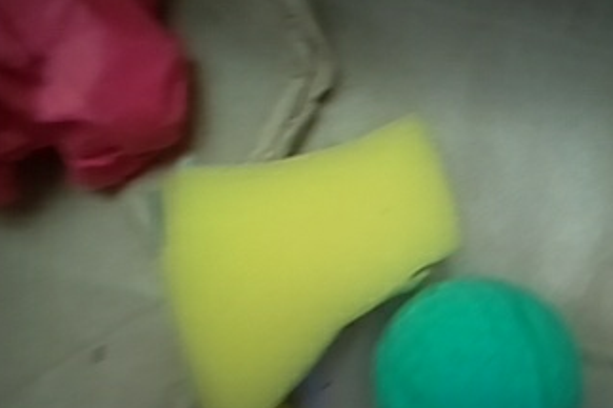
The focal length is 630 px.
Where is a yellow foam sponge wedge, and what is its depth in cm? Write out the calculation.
Location: (282, 250)
Opposite edges: (173, 309), (457, 238)
Apparent span = √((457 - 173)² + (309 - 238)²) = 293 px
Real span ≈ 5.2 cm
Distance = focal length × real span / apparent span = 630 × 5.2 / 293 = 11.2 cm
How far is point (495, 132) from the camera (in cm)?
14.0
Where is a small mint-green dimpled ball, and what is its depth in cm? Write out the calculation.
Location: (478, 365)
Opposite edges: (375, 384), (581, 384)
Apparent span = 581 - 375 = 206 px
Real span ≈ 3.7 cm
Distance = focal length × real span / apparent span = 630 × 3.7 / 206 = 11.3 cm
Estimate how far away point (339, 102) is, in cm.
13.8
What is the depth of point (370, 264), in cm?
11.1
